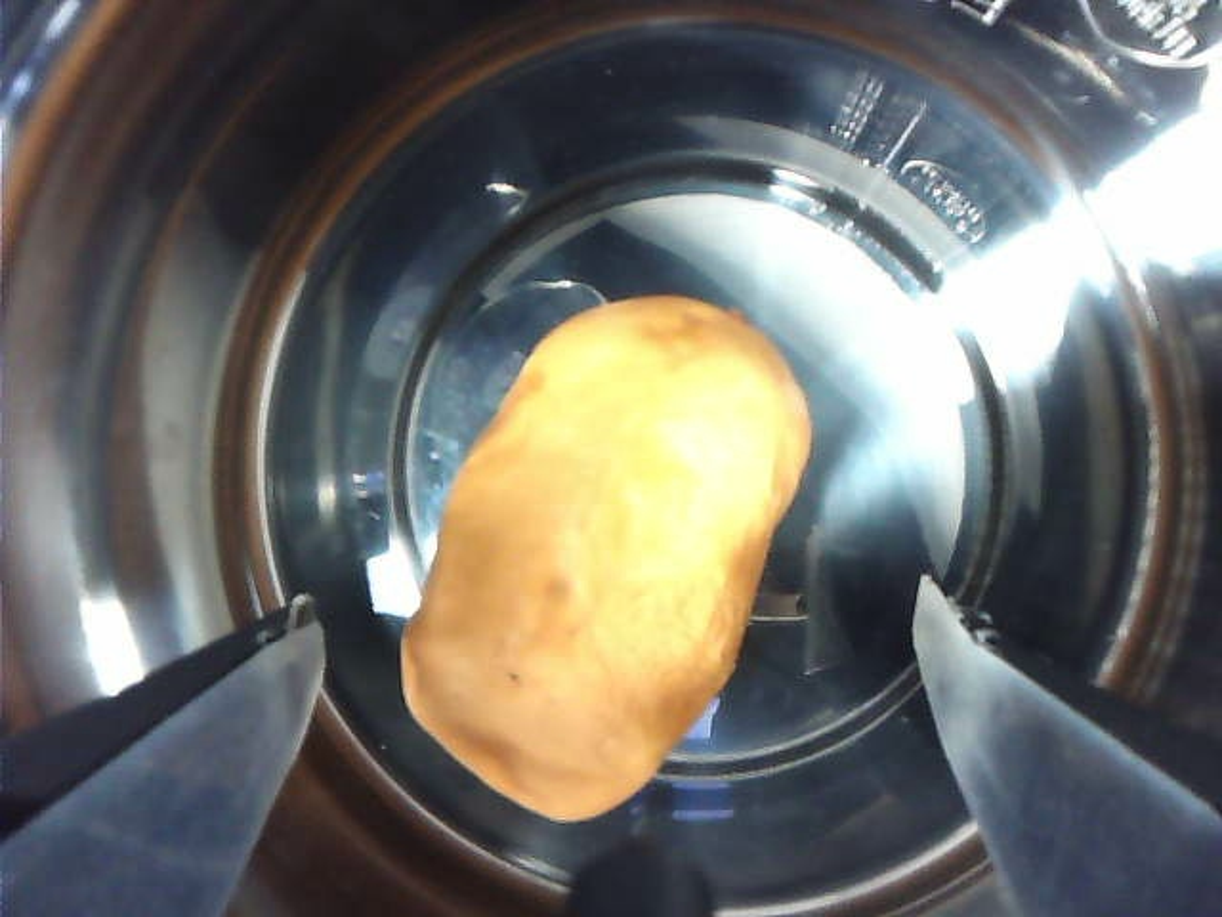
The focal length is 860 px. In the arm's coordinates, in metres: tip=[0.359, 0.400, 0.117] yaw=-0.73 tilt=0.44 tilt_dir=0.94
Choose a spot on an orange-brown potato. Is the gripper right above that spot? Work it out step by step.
Orange-brown potato: at (613, 553)
Where the gripper would land: (625, 622)
Error right in the picture ≈ -0.002 m
Error up in the picture ≈ 0.011 m
Picture right, in the arm's axes = (cos(yaw), sin(yaw)) = (cos(-0.73), sin(-0.73)) = (0.745, -0.667)
Picture up, in the arm's axes = (-sin(yaw), cos(yaw)) = (0.667, 0.745)
Move = error right × picture right + error up × picture up = -0.002 × (0.745, -0.667) + 0.011 × (0.667, 0.745) = (0.006, 0.010) m
Target = tip + move = (0.359, 0.400) + (0.006, 0.010) = (0.365, 0.410) m
Length of the move = √(0.006² + 0.010²) = 0.012 m
Lined up (within 0.02 m)? 0.012 < 0.02, so yes
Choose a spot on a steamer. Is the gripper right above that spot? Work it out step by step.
Steamer: at (172, 383)
Where the gripper would land: (625, 622)
Error right in the picture ≈ -0.088 m
Error up in the picture ≈ 0.040 m
Picture right, in the arm's axes = (cos(yaw), sin(yaw)) = (cos(-0.73), sin(-0.73)) = (0.745, -0.667)
Picture up, in the arm's axes = (-sin(yaw), cos(yaw)) = (0.667, 0.745)
Move = error right × picture right + error up × picture up = -0.088 × (0.745, -0.667) + 0.040 × (0.667, 0.745) = (-0.039, 0.088) m
Target = tip + move = (0.359, 0.400) + (-0.039, 0.088) = (0.320, 0.488) m
Length of the move = √((-0.039)² + 0.088²) = 0.096 m
Lined up (within 0.02 m)? 0.096 ≥ 0.02, so no
